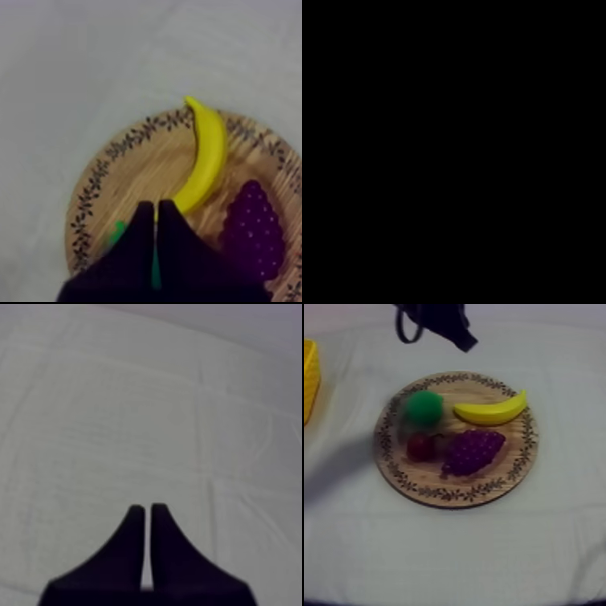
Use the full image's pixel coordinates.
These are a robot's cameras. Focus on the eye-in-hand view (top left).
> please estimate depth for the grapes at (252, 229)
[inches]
About 12.4 in from the camera.
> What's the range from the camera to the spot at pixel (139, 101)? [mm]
425 mm from the camera.
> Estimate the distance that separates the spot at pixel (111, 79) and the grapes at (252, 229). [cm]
It's about 28.2 cm.
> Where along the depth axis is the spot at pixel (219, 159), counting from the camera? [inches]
The camera is 13.9 in from the spot at pixel (219, 159).
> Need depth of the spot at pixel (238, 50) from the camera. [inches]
It's about 16.7 in away.
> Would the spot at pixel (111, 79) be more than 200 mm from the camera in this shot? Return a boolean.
true
